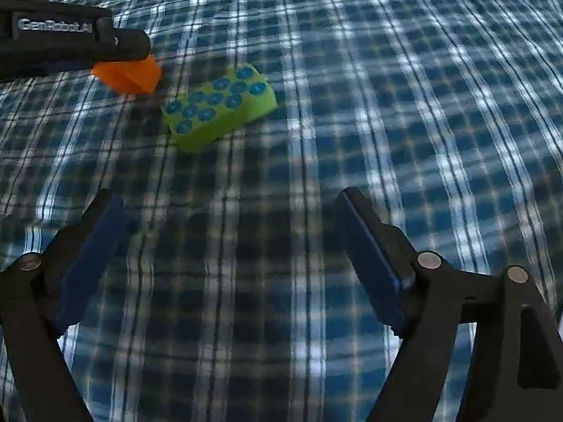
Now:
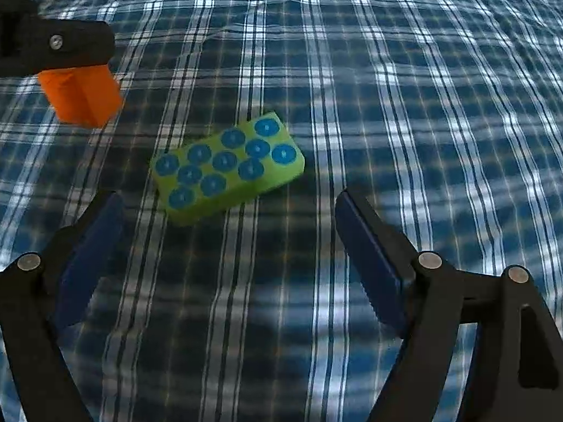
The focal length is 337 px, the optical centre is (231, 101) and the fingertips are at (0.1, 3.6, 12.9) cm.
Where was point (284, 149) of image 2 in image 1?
[258, 85]
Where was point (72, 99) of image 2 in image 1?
[119, 79]
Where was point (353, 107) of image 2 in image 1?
[316, 57]
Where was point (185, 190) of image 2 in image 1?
[187, 120]
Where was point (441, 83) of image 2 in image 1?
[392, 31]
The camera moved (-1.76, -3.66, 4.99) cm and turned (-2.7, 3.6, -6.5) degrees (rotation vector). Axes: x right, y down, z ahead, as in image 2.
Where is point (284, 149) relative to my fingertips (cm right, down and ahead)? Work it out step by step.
Match in image 1: (258, 85)
Lens distortion: small
Without the rotation = (258, 85) rotated by (2.7, -3.6, 6.5) degrees = (239, 71)
Disparity in y = 71 − 149 = -78 px
Pixels from centre = 71 − 101 = -30 px
Depth = (focal length × move down − pixels from centre × move ahead) ÷ disparity = (337 × (-3.66) − (-30) × 4.99) ÷ (-78) = (-1233.42 − (-149.7)) ÷ (-78) = -1083.72 ÷ (-78) = 13.9 cm
Right of the camera = (x − centre x) × depth ÷ focal length = (284 − 231) × 13.9 ÷ 337 = 2.2 cm
Down from the camera = (y − centre y) × depth ÷ focal length = (149 − 101) × 13.9 ÷ 337 = 2.0 cm
From the fingertips = (right, down, depth) − fingertips = (2.2, 2.0, 13.9) − (0.1, 3.6, 12.9) = (2.1, -1.6, 1.0) cm
If I closed now, would that point be between the fingertips? maybe
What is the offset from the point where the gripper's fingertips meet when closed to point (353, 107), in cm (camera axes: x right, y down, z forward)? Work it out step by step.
Match in image 1: (316, 57)
Lens distortion: small
Without the rotation = (316, 57) rotated by (2.7, -3.6, 6.5) degrees = (300, 50)
Disparity in y = 50 − 107 = -57 px
Pixels from centre = 50 − 101 = -51 px
Depth = (focal length × move down − pixels from centre × move ahead) ÷ disparity = (337 × (-3.66) − (-51) × 4.99) ÷ (-57) = (-1233.42 − (-254.49)) ÷ (-57) = -978.93 ÷ (-57) = 17.2 cm
Right of the camera ≈ 6.5 cm
Down from the camera ≈ 0.3 cm
From the fingertips = (right, down, depth) − fingertips = (6.5, 0.3, 17.2) − (0.1, 3.6, 12.9) = (6.4, -3.3, 4.3) cm
If I closed now, would that point be between the fingertips? no
